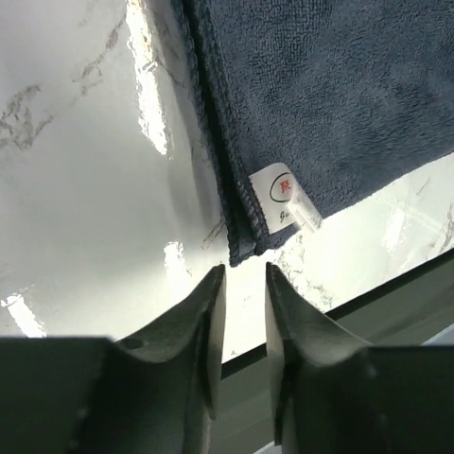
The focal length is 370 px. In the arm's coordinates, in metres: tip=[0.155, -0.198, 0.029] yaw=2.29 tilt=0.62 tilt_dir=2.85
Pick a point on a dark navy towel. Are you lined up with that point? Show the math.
Dark navy towel: at (352, 92)
Spot straight below the gripper: (224, 254)
Gap right in the picture ≈ 0.059 m
Gap up in the picture ≈ 0.061 m
Picture right, in the arm's axes = (cos(yaw), sin(yaw)) = (cos(2.29), sin(2.29)) = (-0.659, 0.752)
Picture up, in the arm's axes = (-sin(yaw), cos(yaw)) = (-0.752, -0.659)
Move = gap right * picture right + gap up * picture up = 0.059 * (-0.659, 0.752) + 0.061 * (-0.752, -0.659) = (-0.085, 0.004) m
New position = tip + move = (0.155, -0.198) + (-0.085, 0.004) = (0.070, -0.194) m
Length of the move = sqrt((-0.085)^2 + 0.004^2) = 0.085 m
Lined up (within 0.02 m)? 0.085 >= 0.02, so no
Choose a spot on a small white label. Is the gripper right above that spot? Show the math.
Small white label: at (287, 205)
Spot straight below the gripper: (224, 254)
Gap right in the picture ≈ 0.022 m
Gap up in the picture ≈ 0.025 m
Picture right, in the arm's axes = (cos(yaw), sin(yaw)) = (cos(2.29), sin(2.29)) = (-0.659, 0.752)
Picture up, in the arm's axes = (-sin(yaw), cos(yaw)) = (-0.752, -0.659)
Move = gap right * picture right + gap up * picture up = 0.022 * (-0.659, 0.752) + 0.025 * (-0.752, -0.659) = (-0.033, 0.000) m
New position = tip + move = (0.155, -0.198) + (-0.033, 0.000) = (0.122, -0.198) m
Length of the move = sqrt((-0.033)^2 + 0.000^2) = 0.033 m
Lined up (within 0.02 m)? 0.033 >= 0.02, so no
